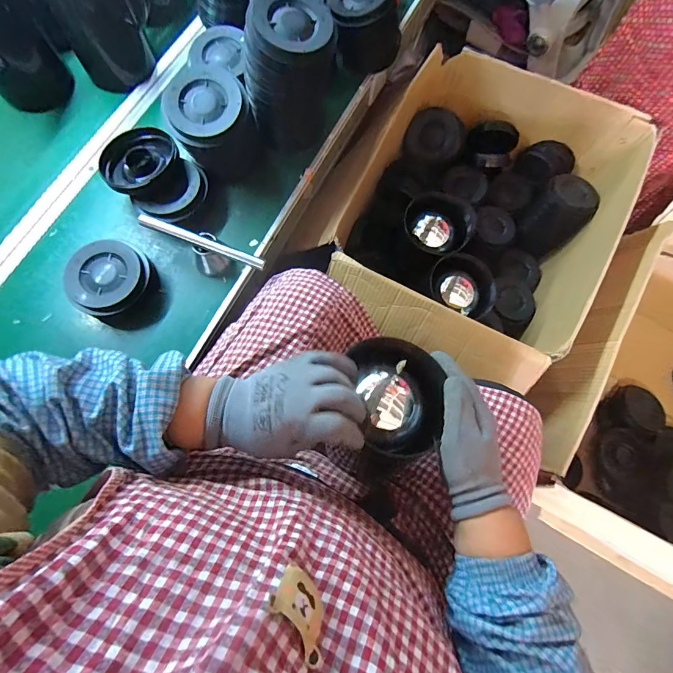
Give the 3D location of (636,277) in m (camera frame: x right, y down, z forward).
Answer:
(0.570, -0.112, 0.698)

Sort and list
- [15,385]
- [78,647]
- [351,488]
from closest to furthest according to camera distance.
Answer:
[78,647] → [15,385] → [351,488]

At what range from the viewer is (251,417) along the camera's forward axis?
1.013 feet

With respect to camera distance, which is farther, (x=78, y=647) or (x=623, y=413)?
(x=623, y=413)

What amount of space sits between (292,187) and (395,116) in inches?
11.35

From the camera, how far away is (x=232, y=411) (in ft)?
1.04

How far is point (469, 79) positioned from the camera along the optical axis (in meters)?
0.86

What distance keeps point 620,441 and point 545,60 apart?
1.09 m

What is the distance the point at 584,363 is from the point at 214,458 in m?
0.69

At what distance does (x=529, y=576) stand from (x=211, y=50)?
2.808ft

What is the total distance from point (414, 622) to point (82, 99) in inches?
38.40

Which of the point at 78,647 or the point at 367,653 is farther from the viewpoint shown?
the point at 367,653

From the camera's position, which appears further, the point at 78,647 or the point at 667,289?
the point at 667,289

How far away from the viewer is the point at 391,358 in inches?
16.46

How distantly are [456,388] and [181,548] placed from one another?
266 millimetres

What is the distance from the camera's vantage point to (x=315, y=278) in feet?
1.76

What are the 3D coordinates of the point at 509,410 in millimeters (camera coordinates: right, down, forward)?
(223, 96, 473)

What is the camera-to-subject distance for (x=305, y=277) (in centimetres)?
53.4

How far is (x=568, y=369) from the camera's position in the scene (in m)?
0.72

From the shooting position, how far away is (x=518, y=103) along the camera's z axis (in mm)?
878

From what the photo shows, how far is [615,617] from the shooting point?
1.27 meters

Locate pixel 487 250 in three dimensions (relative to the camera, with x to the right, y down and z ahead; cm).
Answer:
(35.5, -20.4, 86.6)

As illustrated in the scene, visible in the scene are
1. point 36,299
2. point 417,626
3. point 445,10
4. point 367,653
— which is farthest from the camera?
point 445,10
